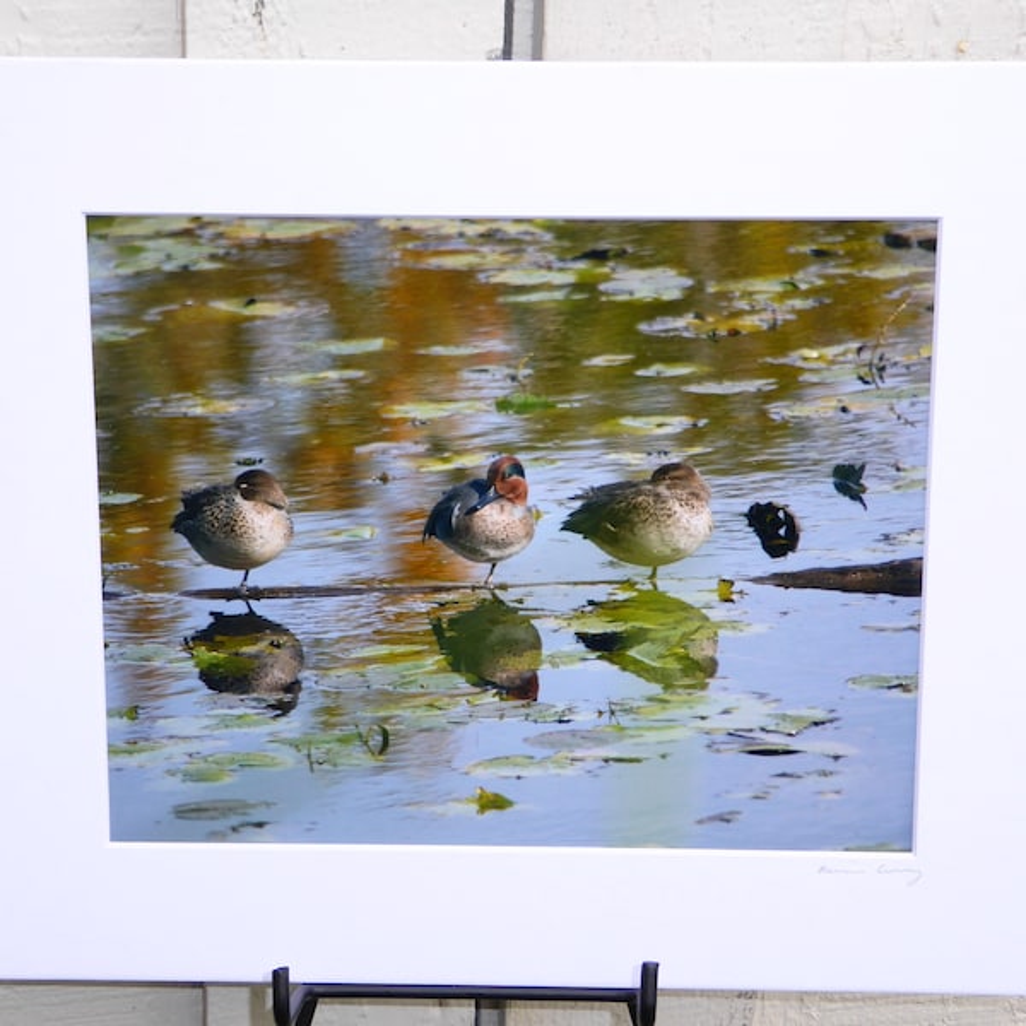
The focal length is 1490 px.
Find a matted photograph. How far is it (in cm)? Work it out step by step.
Position in the image: (512, 530)
Edge pixels: (108, 524), (922, 537)
Apparent span = √((922 − 108)² + (537 − 524)²) = 814 px
Actual span ≈ 24.8 cm
Depth = focal length × actual span ÷ apparent span = 1490 × 24.8 ÷ 814 = 45.4 cm
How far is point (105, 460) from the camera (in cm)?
45.3
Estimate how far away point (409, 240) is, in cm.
44.4
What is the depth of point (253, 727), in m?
0.464
